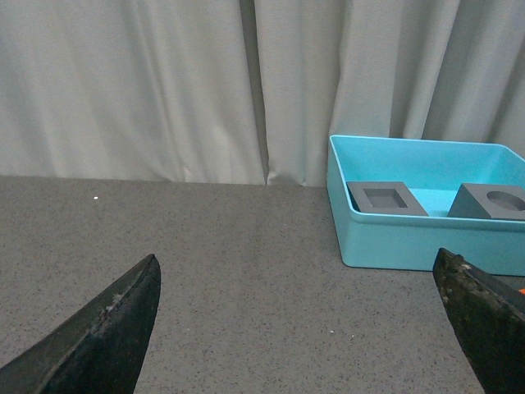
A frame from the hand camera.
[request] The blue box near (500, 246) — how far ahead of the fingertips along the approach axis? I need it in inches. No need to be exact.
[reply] ~10 in
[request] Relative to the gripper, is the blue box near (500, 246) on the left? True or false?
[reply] false
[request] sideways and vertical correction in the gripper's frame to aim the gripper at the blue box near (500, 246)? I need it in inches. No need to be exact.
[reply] right 12 in, then down 8 in
